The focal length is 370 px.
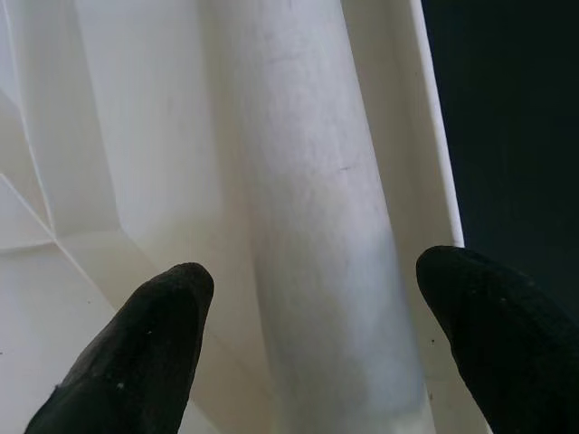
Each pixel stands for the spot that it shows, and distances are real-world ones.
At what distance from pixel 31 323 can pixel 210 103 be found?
0.127 meters

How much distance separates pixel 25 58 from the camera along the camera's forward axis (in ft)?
0.455

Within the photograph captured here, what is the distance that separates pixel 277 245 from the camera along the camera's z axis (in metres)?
0.097

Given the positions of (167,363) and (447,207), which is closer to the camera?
(167,363)

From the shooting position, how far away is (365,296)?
3.59 inches

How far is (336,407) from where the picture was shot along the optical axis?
0.300ft

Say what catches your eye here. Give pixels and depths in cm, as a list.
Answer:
- leg (317, 227): 9.4 cm

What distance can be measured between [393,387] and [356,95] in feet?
0.254

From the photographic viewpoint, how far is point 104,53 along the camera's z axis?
0.466 feet

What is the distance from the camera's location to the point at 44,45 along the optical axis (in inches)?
5.49

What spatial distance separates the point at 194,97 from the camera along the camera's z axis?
0.138 meters

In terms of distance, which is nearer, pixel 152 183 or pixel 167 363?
pixel 167 363

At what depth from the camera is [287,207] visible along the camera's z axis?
9.7 cm

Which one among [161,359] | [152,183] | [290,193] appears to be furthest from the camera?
[152,183]

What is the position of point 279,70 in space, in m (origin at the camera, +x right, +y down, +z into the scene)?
(-0.004, -0.040, 0.099)

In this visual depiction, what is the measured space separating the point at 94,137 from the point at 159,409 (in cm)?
11.9

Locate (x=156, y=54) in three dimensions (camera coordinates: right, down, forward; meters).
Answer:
(-0.052, -0.062, 0.138)
